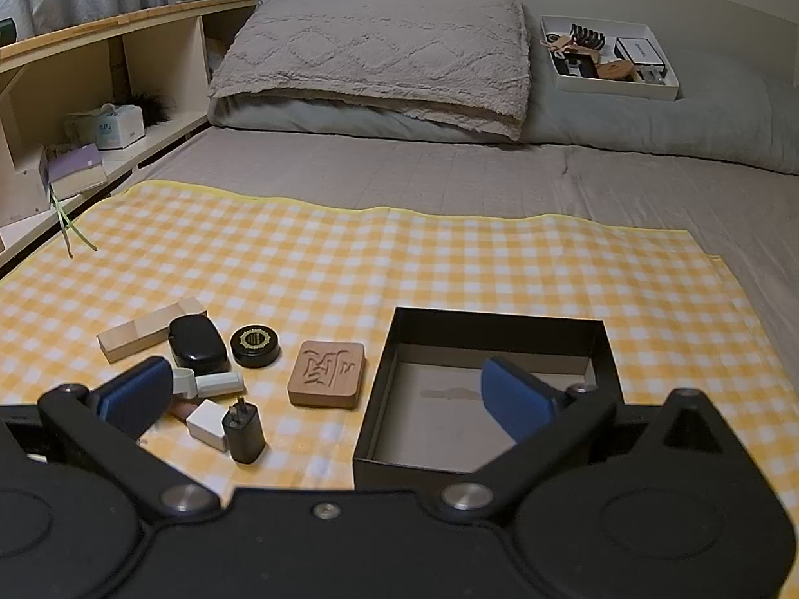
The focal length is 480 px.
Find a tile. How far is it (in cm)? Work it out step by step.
Pixel: (328, 373)
Opposite edges: (291, 373), (363, 376)
Size in pixels = √((363 − 291)² + (376 − 373)²) = 72 px
True size ≈ 6.7 cm
Depth = focal length × true size / size in pixels = 480 × 6.7 / 72 = 44.7 cm
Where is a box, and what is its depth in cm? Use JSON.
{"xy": [430, 412], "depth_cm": 40.2}
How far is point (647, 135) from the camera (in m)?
0.884
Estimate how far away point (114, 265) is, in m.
0.610
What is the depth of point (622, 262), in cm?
56.5
